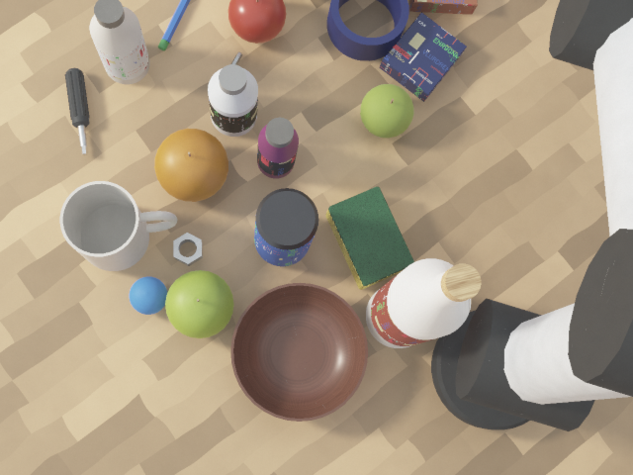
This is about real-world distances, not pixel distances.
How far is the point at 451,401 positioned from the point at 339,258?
0.682ft

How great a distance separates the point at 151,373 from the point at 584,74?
0.65 m

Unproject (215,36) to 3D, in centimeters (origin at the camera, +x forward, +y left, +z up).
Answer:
(103.1, 12.5, 24.8)

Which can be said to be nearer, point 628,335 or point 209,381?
point 628,335

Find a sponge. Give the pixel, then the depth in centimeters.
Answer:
[369, 237], 95.8 centimeters

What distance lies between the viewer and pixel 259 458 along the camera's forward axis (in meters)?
0.94

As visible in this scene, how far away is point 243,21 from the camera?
3.214 ft

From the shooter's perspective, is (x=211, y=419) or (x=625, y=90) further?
(x=211, y=419)

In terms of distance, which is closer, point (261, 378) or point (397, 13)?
point (261, 378)

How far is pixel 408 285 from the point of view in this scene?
78.1 centimetres

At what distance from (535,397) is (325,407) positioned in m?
0.25

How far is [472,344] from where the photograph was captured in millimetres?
856

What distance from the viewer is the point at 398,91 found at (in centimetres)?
97.9

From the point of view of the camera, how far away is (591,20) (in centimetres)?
65.3

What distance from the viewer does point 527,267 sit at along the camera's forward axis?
1.01 metres

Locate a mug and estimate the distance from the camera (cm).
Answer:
[109,225], 97.2 cm

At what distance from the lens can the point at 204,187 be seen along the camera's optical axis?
93.2 centimetres

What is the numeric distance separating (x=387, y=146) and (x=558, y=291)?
27.0 cm

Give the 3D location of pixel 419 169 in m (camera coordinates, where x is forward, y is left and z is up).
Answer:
(1.021, -0.126, 0.083)
